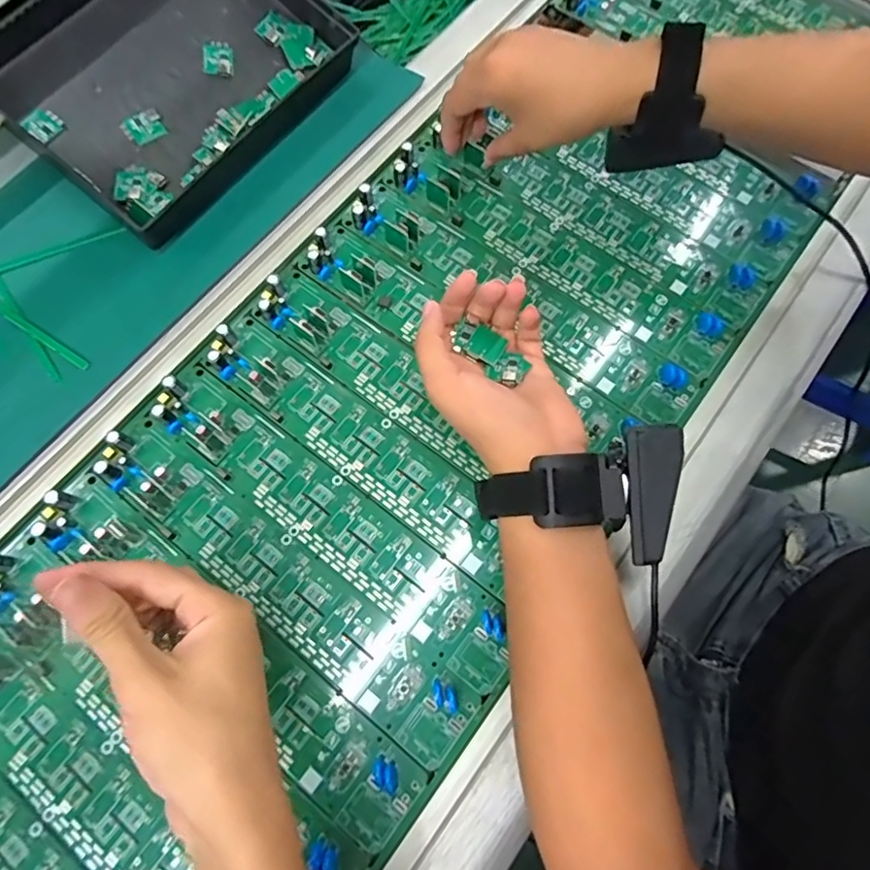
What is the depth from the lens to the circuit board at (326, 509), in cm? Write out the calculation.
Edges: (171, 377), (504, 673)
True size across the line of sight ≈ 27.6 cm
Size in the image = √((504 − 171)² + (673 − 377)²) = 446 px
Focal length ≈ 570 px
Depth = focal length × true size / size in the image = 570 × 27.6 / 446 = 35.3 cm
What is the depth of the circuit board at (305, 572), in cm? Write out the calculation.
Edges: (147, 435), (478, 723)
True size across the line of sight ≈ 26.1 cm
Size in the image = √((478 − 147)² + (723 − 435)²) = 439 px
Depth = focal length × true size / size in the image = 570 × 26.1 / 439 = 33.9 cm
